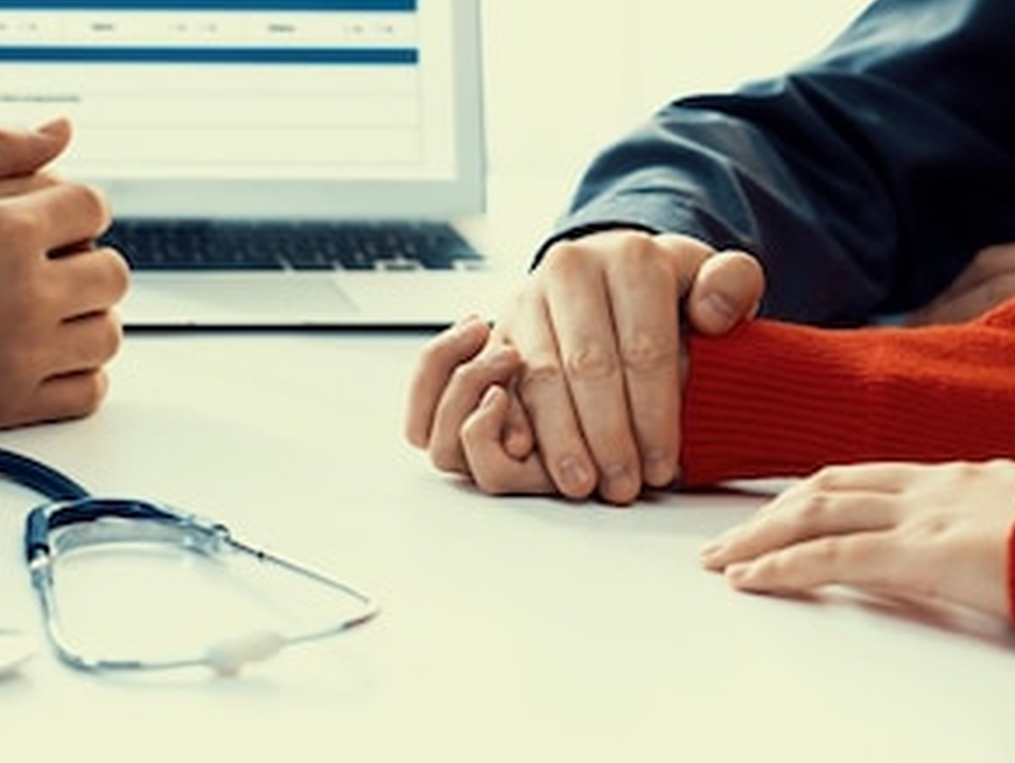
Input: What depth would a depth sensor at the camera report for the laptop keyboard?
Output: ~1.97 m
